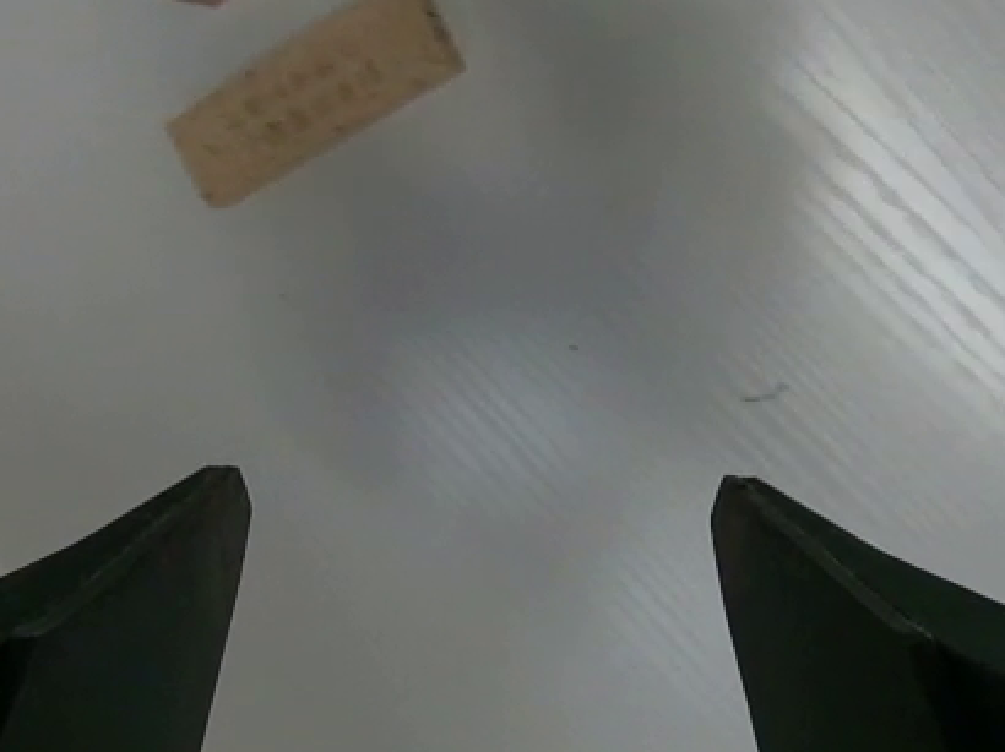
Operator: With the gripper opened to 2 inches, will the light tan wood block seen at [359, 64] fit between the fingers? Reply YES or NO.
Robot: YES.
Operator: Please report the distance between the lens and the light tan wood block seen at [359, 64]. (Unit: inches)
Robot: Approx. 9.1 inches.
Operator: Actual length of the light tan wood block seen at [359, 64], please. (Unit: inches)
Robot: Approx. 3.0 inches.
